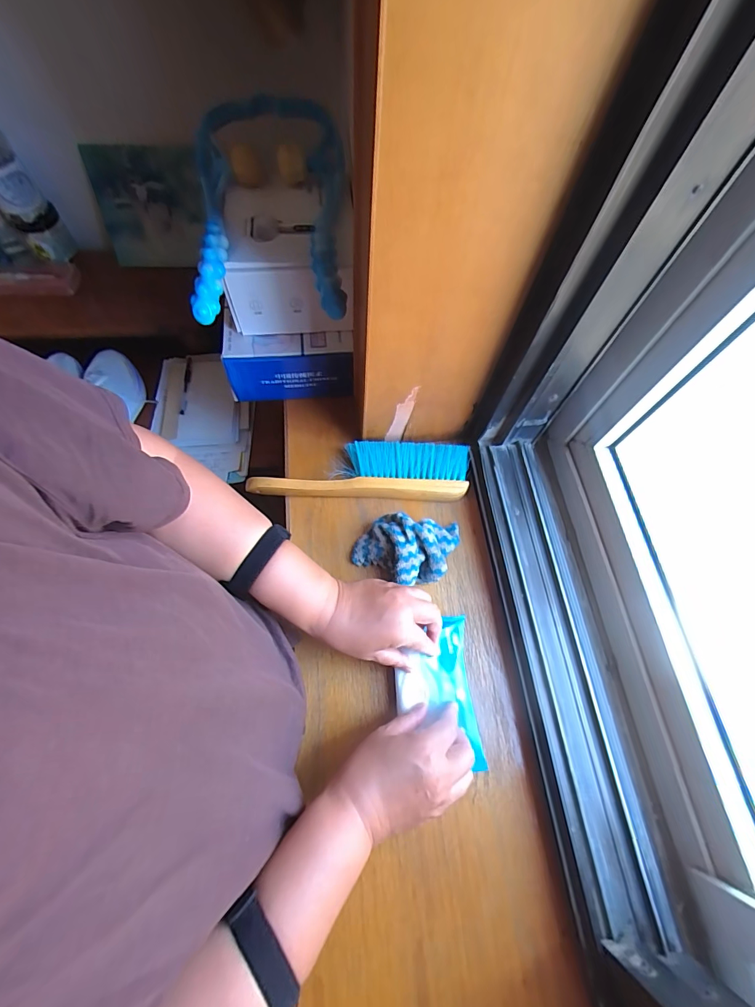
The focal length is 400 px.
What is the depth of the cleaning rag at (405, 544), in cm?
51.0
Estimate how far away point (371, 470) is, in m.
0.55
